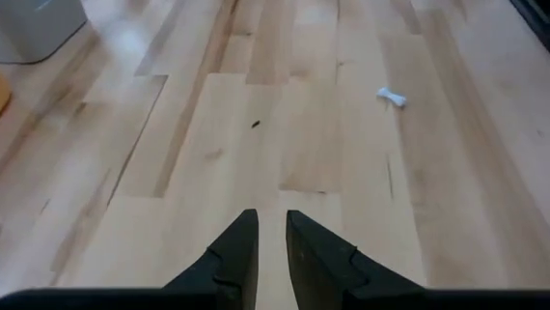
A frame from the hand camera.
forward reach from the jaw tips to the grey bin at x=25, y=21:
30 cm.
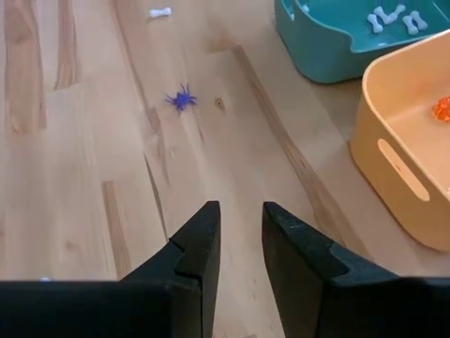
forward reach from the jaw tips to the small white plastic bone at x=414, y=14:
27 cm.
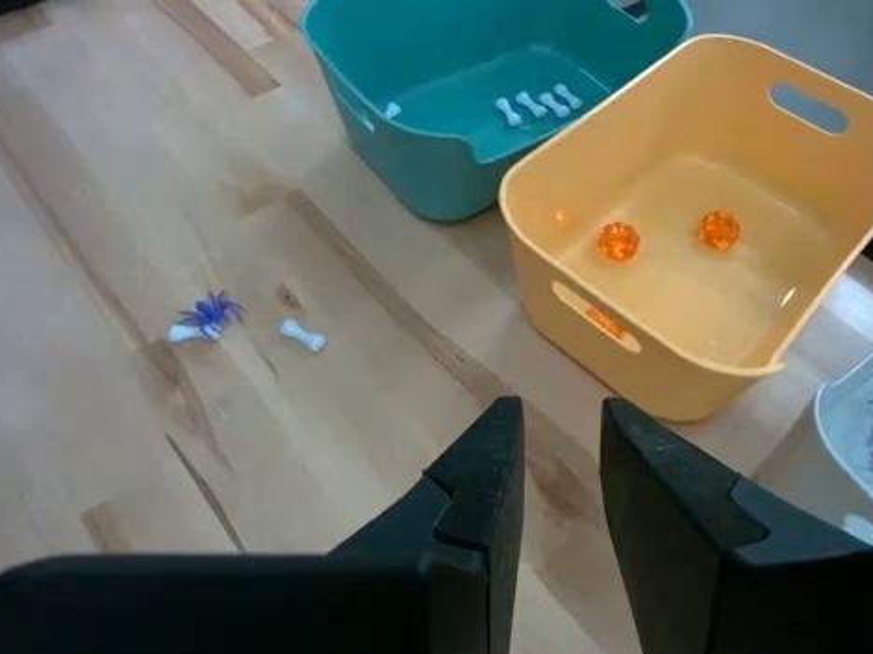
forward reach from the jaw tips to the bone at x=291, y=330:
20 cm.
